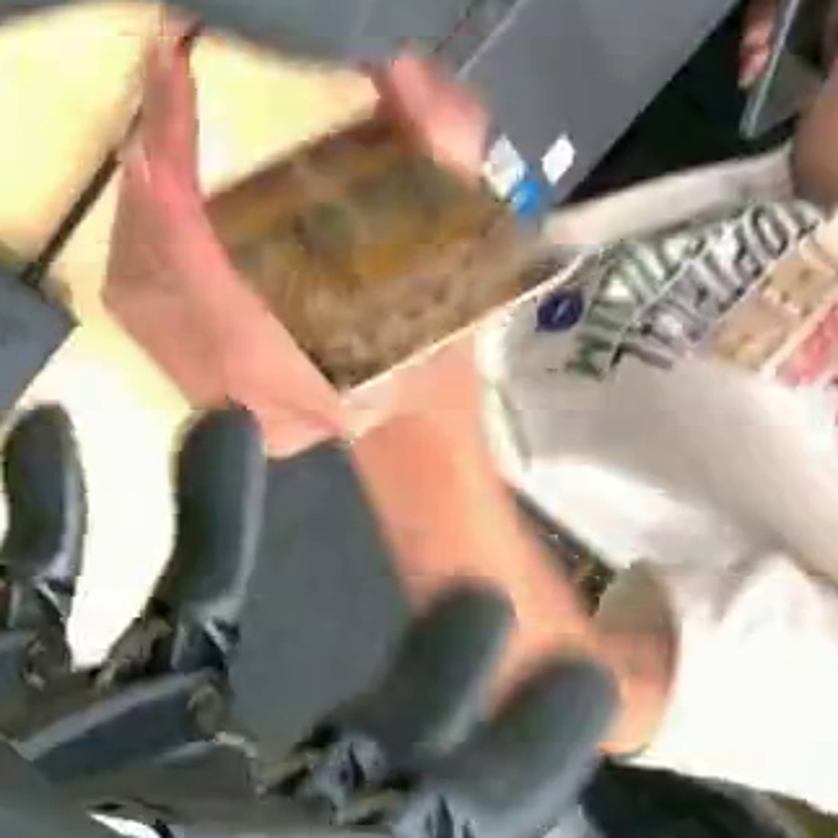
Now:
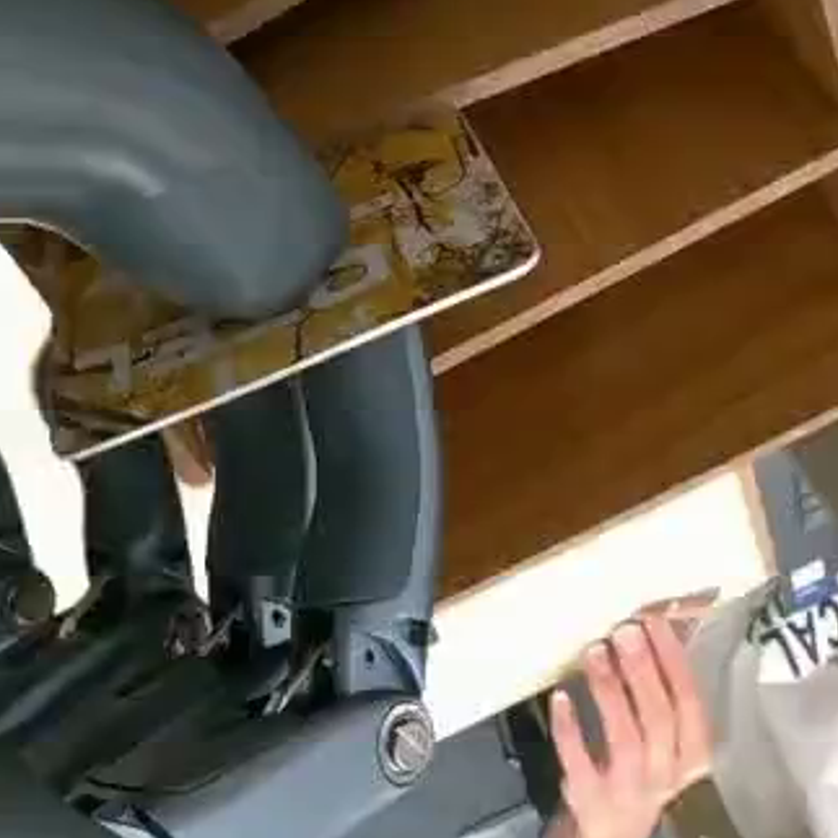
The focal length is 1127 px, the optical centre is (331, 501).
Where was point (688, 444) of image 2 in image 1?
out of view
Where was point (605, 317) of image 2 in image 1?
out of view
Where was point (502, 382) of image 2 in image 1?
out of view
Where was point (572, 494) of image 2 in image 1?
out of view
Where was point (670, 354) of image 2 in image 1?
out of view
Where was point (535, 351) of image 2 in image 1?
out of view
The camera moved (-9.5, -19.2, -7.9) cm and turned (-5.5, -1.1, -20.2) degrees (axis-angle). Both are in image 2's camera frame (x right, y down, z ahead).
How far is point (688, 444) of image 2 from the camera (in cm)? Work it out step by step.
Match in image 1: out of view, so can't triangulate
Depth ~ 16.8 cm
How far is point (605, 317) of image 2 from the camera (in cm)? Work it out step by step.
Match in image 1: out of view, so can't triangulate
Depth ~ 18.4 cm
